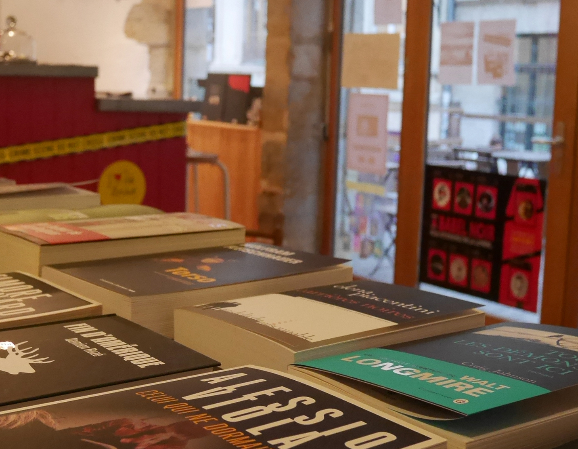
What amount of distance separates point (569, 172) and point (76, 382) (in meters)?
3.36

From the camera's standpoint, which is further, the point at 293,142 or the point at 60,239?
the point at 293,142

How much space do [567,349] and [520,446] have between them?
16 centimetres

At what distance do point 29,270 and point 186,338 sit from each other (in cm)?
29

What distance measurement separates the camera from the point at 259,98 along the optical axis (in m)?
5.53

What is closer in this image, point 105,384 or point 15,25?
point 105,384

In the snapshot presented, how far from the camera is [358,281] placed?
99 cm

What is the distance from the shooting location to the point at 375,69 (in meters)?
4.63

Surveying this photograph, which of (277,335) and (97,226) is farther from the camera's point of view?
(97,226)

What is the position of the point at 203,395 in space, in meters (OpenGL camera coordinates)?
(-0.06, -0.12, -0.62)

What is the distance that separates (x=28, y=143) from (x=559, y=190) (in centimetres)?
237

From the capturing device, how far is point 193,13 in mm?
6236

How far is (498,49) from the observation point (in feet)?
12.9

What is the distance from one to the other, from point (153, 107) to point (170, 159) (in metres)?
0.30

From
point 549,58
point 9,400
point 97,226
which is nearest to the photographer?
point 9,400

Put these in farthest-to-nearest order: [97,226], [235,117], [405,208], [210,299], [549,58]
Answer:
[235,117] > [405,208] > [549,58] > [97,226] > [210,299]

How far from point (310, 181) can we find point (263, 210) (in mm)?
324

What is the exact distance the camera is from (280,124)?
4.85m

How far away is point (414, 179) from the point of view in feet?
14.6

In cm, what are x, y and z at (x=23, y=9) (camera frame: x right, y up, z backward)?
(-183, 148, -583)

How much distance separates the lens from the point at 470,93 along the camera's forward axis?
13.4 ft

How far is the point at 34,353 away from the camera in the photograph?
2.39ft

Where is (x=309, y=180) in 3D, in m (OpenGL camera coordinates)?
(0.12, 0.26, -5.01)
